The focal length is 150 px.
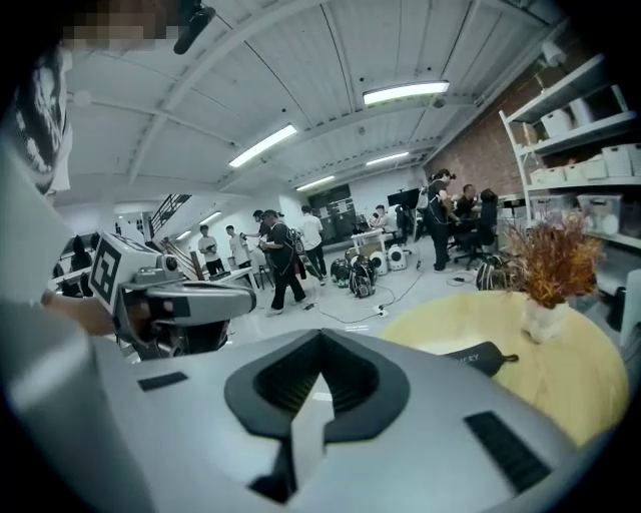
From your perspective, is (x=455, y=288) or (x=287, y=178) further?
(x=287, y=178)

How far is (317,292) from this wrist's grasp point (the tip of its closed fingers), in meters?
2.537

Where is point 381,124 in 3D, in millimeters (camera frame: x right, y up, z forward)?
(1263, 2695, 2460)

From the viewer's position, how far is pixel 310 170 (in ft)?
13.774

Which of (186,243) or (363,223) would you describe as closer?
(363,223)

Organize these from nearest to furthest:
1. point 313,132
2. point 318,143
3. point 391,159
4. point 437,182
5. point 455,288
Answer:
point 455,288 → point 437,182 → point 313,132 → point 318,143 → point 391,159

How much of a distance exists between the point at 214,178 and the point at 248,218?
1521 millimetres

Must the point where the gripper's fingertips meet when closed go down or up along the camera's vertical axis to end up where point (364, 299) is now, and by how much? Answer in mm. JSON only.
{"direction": "down", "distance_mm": 553}

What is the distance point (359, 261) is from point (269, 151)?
8.468ft

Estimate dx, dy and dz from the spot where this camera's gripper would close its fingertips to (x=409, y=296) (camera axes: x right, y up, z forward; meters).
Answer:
(1.087, -0.464, 1.549)

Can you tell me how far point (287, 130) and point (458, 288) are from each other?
2.894m

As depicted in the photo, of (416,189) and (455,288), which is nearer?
(455,288)

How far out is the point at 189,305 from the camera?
0.317ft

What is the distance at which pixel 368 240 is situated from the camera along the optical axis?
300.3 cm

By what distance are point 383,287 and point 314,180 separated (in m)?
3.700

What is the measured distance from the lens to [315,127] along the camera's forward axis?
86.04 inches

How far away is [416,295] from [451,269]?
878 mm

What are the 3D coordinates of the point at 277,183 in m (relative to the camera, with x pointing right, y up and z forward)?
(-1.215, 1.995, 3.999)

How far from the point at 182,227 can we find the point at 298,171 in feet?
13.618

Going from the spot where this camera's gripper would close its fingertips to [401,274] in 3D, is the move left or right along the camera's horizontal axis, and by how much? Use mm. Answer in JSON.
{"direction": "right", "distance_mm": 1336}

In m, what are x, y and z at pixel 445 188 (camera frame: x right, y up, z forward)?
(1.688, 0.880, 1.611)

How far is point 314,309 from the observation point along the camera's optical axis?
79.60 inches

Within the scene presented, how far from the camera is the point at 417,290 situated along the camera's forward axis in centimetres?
171.6

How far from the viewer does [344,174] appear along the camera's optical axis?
14.226 ft

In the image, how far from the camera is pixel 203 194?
2.783 meters

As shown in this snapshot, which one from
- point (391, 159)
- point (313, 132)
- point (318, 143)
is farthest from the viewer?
point (391, 159)

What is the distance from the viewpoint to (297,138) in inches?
91.07
